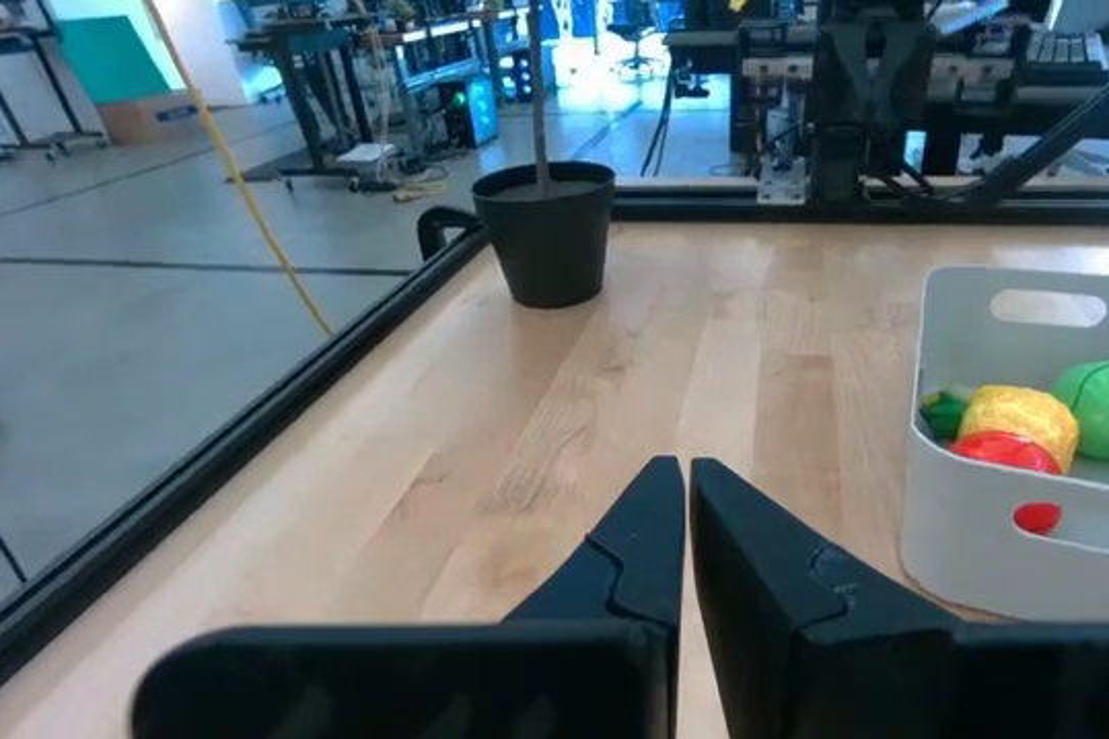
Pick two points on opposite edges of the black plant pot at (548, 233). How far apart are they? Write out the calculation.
True size ≈ 9.3 cm
Edges: (490, 240), (605, 231)
Size in the image = √((605 − 490)² + (240 − 231)²) = 115 px
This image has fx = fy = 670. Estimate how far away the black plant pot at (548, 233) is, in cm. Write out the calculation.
Depth = focal length × true size / size in the image = 670 × 9.3 / 115 = 54.2 cm
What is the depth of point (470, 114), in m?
4.944
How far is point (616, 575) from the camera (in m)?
0.067
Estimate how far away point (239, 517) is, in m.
0.361
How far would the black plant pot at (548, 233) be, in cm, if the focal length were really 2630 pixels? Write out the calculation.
Depth = focal length × true size / size in the image = 2630 × 9.3 / 115 = 212.7 cm
